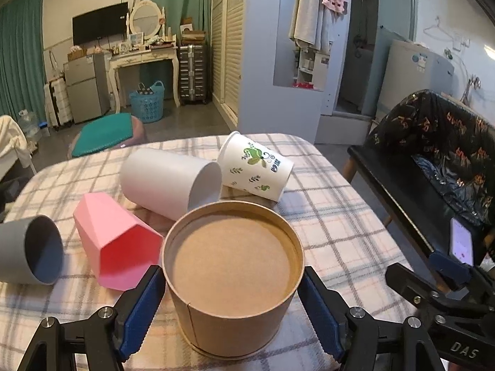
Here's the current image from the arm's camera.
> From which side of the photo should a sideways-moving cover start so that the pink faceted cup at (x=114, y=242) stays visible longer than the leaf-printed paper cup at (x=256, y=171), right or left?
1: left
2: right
2
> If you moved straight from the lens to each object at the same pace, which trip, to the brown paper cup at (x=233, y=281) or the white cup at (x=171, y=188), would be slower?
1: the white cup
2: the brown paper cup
1
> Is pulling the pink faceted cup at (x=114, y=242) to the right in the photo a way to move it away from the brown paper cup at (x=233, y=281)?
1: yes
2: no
2
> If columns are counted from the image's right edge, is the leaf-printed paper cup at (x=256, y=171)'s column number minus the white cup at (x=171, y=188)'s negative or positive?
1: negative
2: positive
1
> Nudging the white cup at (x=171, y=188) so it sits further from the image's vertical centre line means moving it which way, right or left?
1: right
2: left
2
